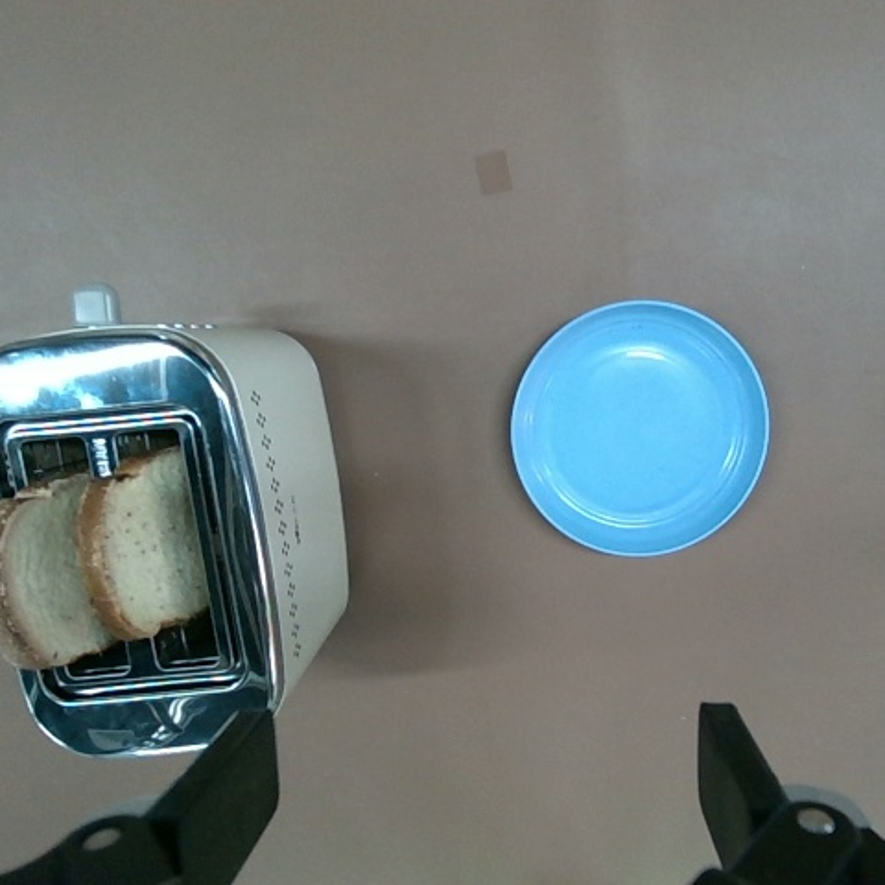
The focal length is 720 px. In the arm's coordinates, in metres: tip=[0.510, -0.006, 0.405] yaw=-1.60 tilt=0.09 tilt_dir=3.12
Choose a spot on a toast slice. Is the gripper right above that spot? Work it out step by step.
Toast slice: at (135, 524)
Where the gripper would land: (523, 441)
Error right in the image ≈ -0.205 m
Error up in the image ≈ -0.012 m
Image right, in the arm's axes = (cos(yaw), sin(yaw)) = (cos(-1.60), sin(-1.60)) = (-0.029, -1.000)
Image up, in the arm's axes = (-sin(yaw), cos(yaw)) = (1.000, -0.029)
Move = error right × image right + error up × image up = -0.205 × (-0.029, -1.000) + (-0.012) × (1.000, -0.029) = (-0.006, 0.205) m
Target = tip + move = (0.510, -0.006) + (-0.006, 0.205) = (0.504, 0.199) m
Length of the move = √((-0.006)² + 0.205²) = 0.205 m
Lined up (within 0.02 m)? 0.205 ≥ 0.02, so no
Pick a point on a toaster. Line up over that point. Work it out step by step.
Toaster: at (102, 391)
Where the gripper would land: (523, 441)
Error right in the image ≈ -0.221 m
Error up in the image ≈ 0.058 m
Image right, in the arm's axes = (cos(yaw), sin(yaw)) = (cos(-1.60), sin(-1.60)) = (-0.029, -1.000)
Image up, in the arm's axes = (-sin(yaw), cos(yaw)) = (1.000, -0.029)
Move = error right × image right + error up × image up = -0.221 × (-0.029, -1.000) + 0.058 × (1.000, -0.029) = (0.064, 0.219) m
Target = tip + move = (0.510, -0.006) + (0.064, 0.219) = (0.574, 0.213) m
Length of the move = √(0.064² + 0.219²) = 0.228 m
Lined up to begin with (within 0.02 m)? 0.228 ≥ 0.02, so no
